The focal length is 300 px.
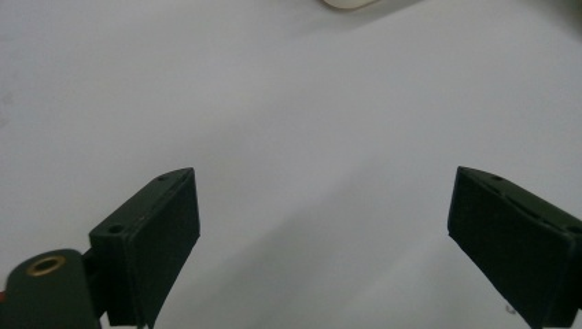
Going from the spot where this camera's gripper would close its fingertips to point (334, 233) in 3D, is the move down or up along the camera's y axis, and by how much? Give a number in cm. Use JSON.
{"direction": "down", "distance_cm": 2.6}

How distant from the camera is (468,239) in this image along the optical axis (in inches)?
3.54

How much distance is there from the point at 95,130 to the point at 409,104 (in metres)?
0.196

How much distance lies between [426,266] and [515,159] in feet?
0.290

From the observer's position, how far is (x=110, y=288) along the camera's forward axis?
65 mm

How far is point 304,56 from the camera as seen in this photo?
216 mm

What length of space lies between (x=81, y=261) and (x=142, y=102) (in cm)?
15.2

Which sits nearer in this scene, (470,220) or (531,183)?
(470,220)

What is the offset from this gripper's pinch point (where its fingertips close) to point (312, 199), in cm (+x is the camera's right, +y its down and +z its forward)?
(0.1, 1.1, 4.2)

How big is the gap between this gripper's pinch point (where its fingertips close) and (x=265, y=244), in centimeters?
4.8

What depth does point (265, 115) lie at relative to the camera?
186mm

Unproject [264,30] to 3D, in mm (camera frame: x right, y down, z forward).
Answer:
(-21, -105, 232)

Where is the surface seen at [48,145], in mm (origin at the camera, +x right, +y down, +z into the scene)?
(-143, -11, 174)

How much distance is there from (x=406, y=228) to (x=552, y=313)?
83mm

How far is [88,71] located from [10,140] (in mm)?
65

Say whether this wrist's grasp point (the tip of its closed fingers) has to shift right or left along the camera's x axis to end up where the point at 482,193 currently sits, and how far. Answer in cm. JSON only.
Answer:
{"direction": "right", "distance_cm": 4.4}

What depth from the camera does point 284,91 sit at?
19.8cm

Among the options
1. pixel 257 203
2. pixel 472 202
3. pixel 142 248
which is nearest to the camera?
pixel 142 248

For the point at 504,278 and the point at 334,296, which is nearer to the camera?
the point at 504,278

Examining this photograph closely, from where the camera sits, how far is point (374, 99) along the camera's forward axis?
0.635 feet

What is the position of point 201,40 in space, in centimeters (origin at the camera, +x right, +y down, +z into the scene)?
(-6.9, -9.5, 22.6)

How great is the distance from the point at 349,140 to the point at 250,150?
0.058 metres

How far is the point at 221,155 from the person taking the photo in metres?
0.170

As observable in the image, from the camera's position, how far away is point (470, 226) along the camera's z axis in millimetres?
89

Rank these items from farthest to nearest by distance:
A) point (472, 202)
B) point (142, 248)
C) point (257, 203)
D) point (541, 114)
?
point (541, 114)
point (257, 203)
point (472, 202)
point (142, 248)

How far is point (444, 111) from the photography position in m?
0.188

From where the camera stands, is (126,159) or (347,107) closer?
(126,159)
